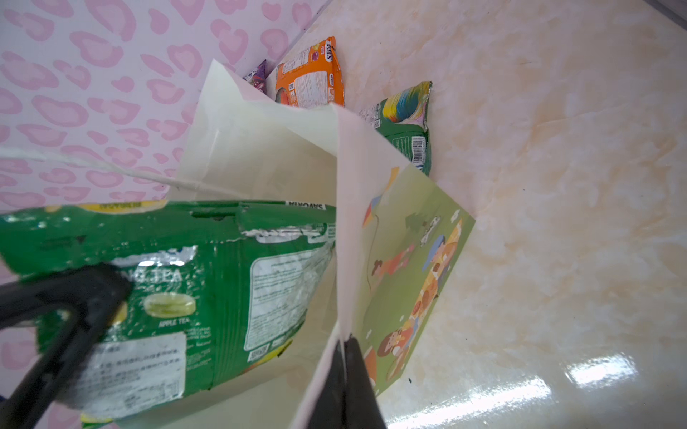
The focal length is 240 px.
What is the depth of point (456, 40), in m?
0.331
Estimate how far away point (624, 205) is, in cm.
22.8
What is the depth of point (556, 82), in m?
0.267
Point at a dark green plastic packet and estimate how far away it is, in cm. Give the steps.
Position in the image: (223, 264)
Edge pixels: (166, 201), (176, 398)
Apparent size = √((176 − 166)² + (398 − 201)²) = 197 px
Actual size ≈ 8.0 cm
Depth = focal length × actual size ÷ apparent size = 240 × 8.0 ÷ 197 = 9.7 cm
